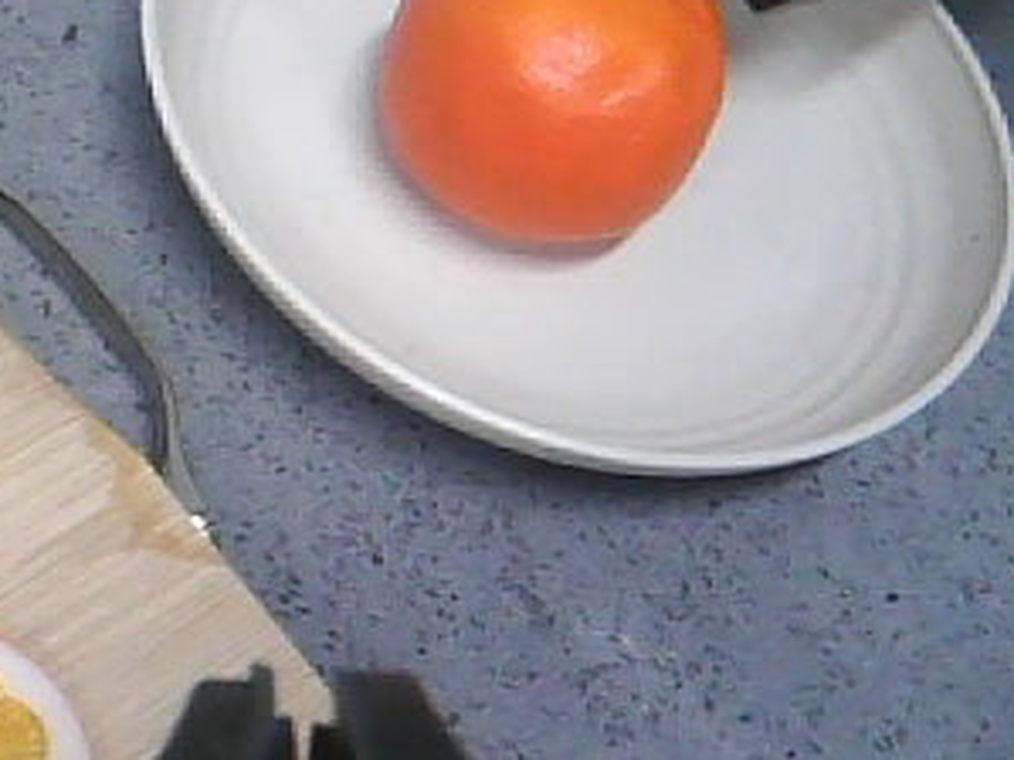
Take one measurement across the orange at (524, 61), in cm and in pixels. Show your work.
True span ≈ 6.8 cm
Edge pixels: (402, 0), (699, 149)
Span in pixels = √((699 - 402)² + (149 - 0)²) = 332 px
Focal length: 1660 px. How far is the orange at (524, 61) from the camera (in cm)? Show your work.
Distance from the camera = focal length · true span / span in pixels = 1660 · 6.8 / 332 = 34.0 cm
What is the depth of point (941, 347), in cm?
35.4
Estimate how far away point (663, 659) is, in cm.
31.9
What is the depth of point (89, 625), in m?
0.277
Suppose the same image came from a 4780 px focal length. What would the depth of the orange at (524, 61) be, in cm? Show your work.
Distance from the camera = focal length · true span / span in pixels = 4780 · 6.8 / 332 = 97.9 cm
